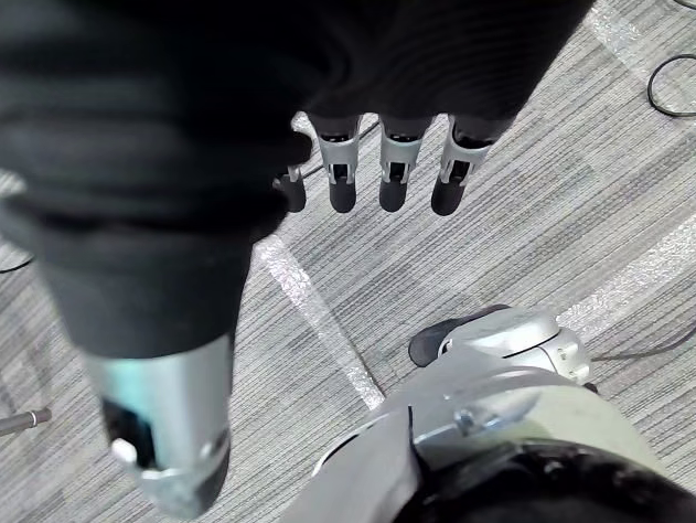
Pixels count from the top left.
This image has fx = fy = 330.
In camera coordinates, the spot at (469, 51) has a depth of 2.7 inches.
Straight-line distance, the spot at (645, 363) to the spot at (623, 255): 6.6 inches.
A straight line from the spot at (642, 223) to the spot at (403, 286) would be 14.9 inches long.
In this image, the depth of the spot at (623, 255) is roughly 21.0 inches.
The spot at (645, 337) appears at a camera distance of 20.4 inches.
